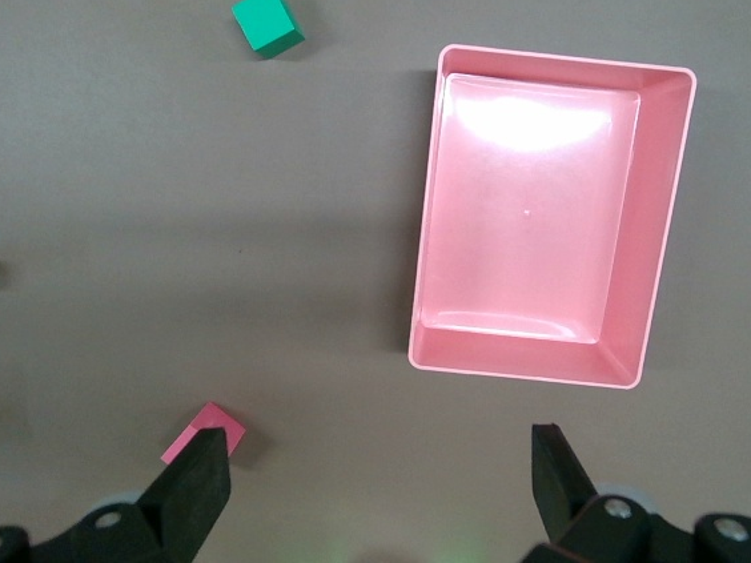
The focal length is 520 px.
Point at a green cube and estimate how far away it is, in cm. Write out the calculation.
Position in the image: (265, 17)
Opposite edges: (245, 35), (289, 11)
Apparent span = √((289 - 245)² + (35 - 11)²) = 50 px
True span ≈ 5.3 cm
Distance from the camera = focal length · true span / apparent span = 520 · 5.3 / 50 = 55.1 cm
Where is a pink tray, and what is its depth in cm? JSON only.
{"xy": [551, 177], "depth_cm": 59.3}
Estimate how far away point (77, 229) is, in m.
0.621
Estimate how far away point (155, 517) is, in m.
0.113
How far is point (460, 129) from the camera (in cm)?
58.6
